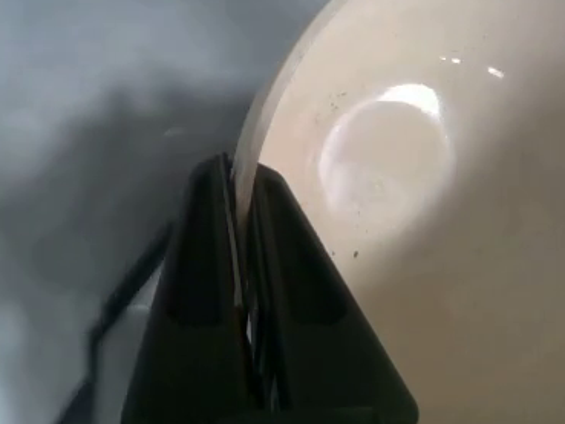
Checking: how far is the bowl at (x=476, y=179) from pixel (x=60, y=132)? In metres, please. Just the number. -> 0.543
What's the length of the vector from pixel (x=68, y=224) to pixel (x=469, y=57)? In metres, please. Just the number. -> 0.586
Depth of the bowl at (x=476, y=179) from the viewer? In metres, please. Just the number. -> 0.184
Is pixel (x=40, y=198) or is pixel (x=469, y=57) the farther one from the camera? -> pixel (x=40, y=198)
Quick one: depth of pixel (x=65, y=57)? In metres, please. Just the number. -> 0.568
